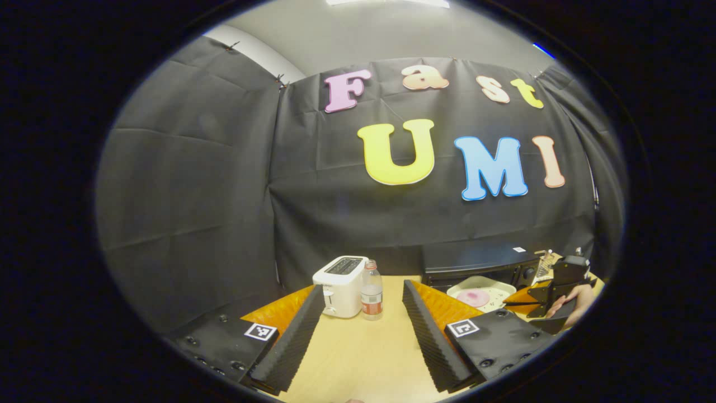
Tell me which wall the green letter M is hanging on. The letter M is blue, not green, and it hangs on the black-draped wall at the back.
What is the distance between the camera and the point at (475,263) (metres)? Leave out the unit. 0.366
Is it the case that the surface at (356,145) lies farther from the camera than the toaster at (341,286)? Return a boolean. true
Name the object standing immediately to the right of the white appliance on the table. a plastic bottle
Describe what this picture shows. A fisheye view from a gripper shows its two black jaws over a wooden table with household items, a hand at the right, and colorful letters reading "Fast UMI" on a black backdrop.
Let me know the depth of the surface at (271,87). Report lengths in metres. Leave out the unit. 0.937
